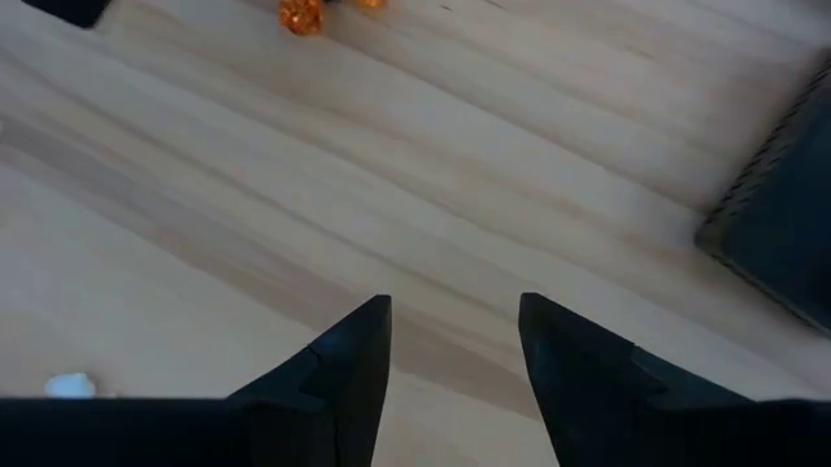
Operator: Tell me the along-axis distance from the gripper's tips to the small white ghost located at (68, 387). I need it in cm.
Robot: 8.3 cm from the fingertips.
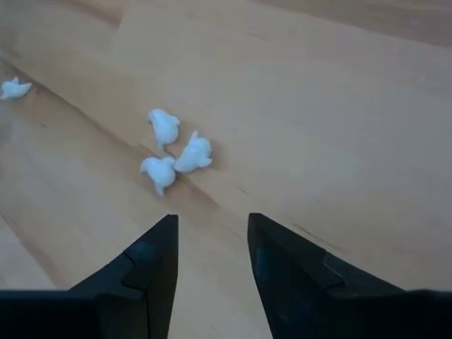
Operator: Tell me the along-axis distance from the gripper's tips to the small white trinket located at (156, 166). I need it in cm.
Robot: 8.4 cm from the fingertips.
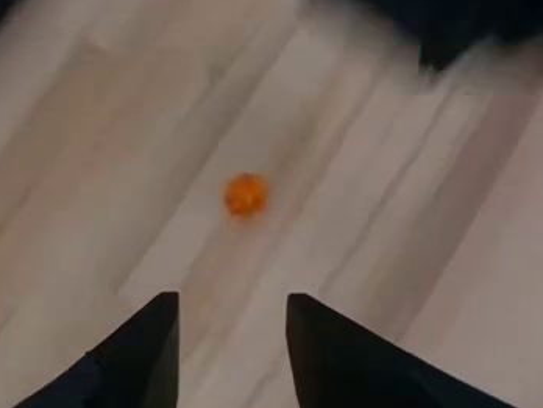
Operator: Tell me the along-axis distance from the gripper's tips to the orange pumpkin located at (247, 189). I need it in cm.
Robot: 16.0 cm from the fingertips.
